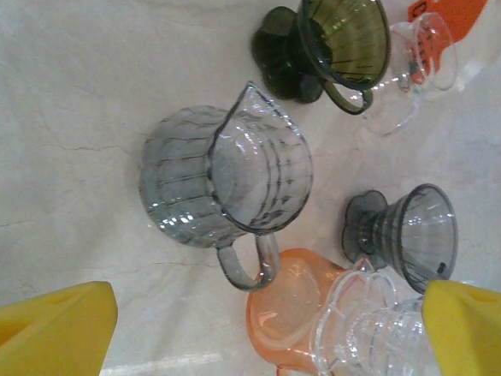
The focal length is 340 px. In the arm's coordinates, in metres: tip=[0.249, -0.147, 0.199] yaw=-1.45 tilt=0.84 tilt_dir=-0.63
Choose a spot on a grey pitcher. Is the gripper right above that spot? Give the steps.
Grey pitcher: pixel (226, 175)
Going straight down, the gripper lands at: (113, 248)
Error right in the picture ≈ 0.087 m
Error up in the picture ≈ 0.056 m
Picture right, in the arm's axes = (cos(yaw), sin(yaw)) = (cos(-1.45), sin(-1.45)) = (0.121, -0.993)
Picture up, in the arm's axes = (-sin(yaw), cos(yaw)) = (0.993, 0.121)
Move = error right · picture right + error up · picture up = 0.087 · (0.121, -0.993) + 0.056 · (0.993, 0.121) = (0.066, -0.080) m
Goal = tip + move = (0.249, -0.147) + (0.066, -0.080) = (0.315, -0.227) m
Length of the move = √(0.066² + (-0.080)²) = 0.104 m
Lined up (within 0.02 m)? 0.104 ≥ 0.02, so no
